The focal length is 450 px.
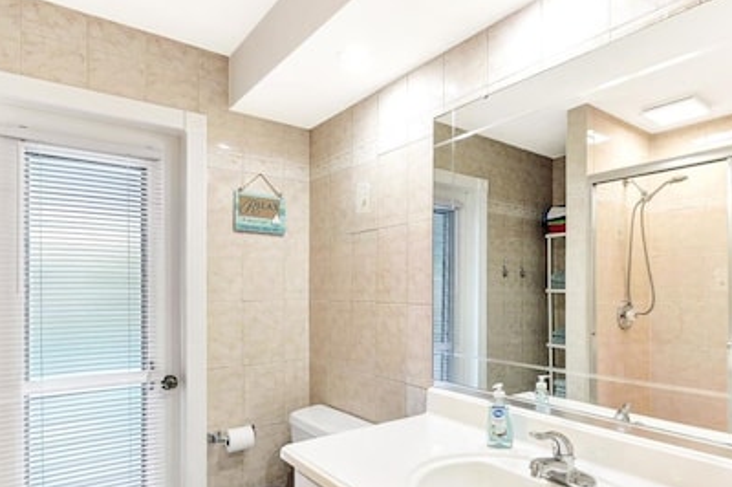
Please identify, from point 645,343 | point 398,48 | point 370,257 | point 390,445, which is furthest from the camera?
point 370,257

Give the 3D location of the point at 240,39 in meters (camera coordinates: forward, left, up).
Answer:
(2.09, 0.50, 0.83)

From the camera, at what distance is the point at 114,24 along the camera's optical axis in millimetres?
2017

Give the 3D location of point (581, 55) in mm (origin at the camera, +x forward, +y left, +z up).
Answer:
(1157, -556, 470)

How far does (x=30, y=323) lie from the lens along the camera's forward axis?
1815 millimetres

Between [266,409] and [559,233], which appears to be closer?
[559,233]

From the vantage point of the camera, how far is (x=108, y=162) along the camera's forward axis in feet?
6.61

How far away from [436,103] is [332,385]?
4.32 feet

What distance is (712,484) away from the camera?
76cm

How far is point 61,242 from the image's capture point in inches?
74.5

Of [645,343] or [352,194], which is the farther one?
[352,194]

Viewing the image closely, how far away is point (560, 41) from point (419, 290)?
887 millimetres

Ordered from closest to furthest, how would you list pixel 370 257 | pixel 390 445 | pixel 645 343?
pixel 645 343 → pixel 390 445 → pixel 370 257

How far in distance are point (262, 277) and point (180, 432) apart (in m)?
0.76

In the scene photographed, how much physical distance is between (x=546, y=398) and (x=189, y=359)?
1474 mm

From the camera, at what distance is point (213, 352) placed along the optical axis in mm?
2050

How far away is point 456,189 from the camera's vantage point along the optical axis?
1551 mm

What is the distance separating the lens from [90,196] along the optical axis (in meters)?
1.97

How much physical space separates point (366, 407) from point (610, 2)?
160 cm

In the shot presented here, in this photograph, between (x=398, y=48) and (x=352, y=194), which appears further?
(x=352, y=194)

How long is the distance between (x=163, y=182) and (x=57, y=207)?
0.39 meters

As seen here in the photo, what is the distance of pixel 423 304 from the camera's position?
1624mm

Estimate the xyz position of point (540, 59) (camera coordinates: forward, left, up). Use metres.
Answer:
(1.26, -0.49, 0.50)
